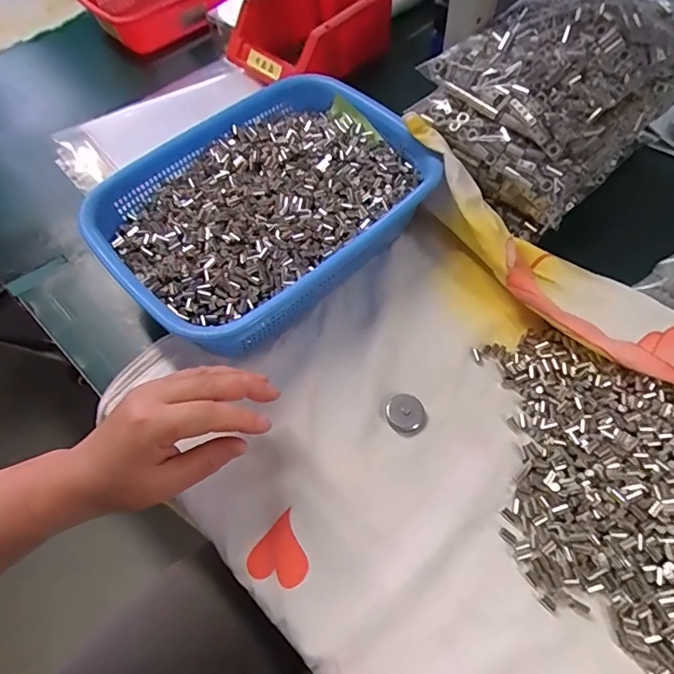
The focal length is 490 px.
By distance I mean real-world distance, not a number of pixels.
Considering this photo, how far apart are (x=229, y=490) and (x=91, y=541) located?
0.477 meters

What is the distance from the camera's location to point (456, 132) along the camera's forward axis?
42.5cm

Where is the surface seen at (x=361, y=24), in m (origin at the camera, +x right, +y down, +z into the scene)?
(0.028, -0.346, 0.546)

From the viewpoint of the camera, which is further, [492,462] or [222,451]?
[492,462]

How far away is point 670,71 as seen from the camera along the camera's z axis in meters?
0.419

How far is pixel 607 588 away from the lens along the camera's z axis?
323mm

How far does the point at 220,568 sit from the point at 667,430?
423 millimetres

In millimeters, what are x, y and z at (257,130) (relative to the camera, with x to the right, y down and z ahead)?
(-76, -196, 467)

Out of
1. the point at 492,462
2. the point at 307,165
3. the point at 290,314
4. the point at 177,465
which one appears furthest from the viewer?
the point at 307,165

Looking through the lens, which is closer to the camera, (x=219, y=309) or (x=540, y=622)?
(x=540, y=622)

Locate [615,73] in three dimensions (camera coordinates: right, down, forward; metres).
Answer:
(0.219, -0.207, 0.388)

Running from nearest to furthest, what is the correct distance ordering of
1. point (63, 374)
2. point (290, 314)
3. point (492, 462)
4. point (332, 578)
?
point (332, 578) → point (492, 462) → point (290, 314) → point (63, 374)

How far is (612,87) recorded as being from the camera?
1.280 ft

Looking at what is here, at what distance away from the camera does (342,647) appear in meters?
0.314

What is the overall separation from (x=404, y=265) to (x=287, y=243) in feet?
0.386

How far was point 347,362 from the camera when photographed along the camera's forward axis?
0.406 m

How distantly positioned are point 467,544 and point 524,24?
0.415m

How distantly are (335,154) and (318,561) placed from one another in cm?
34.2

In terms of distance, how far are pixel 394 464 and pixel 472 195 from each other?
231 millimetres

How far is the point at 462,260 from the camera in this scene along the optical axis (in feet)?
1.524

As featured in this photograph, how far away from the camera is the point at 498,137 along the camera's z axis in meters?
0.399

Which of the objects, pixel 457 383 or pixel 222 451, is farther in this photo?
pixel 457 383

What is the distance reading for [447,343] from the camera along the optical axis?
0.420 meters
